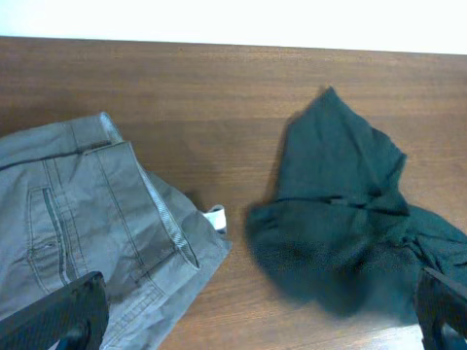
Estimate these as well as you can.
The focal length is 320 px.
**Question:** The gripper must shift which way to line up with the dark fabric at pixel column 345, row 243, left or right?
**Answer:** right

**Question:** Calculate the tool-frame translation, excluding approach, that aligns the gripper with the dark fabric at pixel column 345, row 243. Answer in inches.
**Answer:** 4.8 right, then 8.9 down

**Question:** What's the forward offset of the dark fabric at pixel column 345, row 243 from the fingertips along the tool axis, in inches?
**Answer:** 12.1

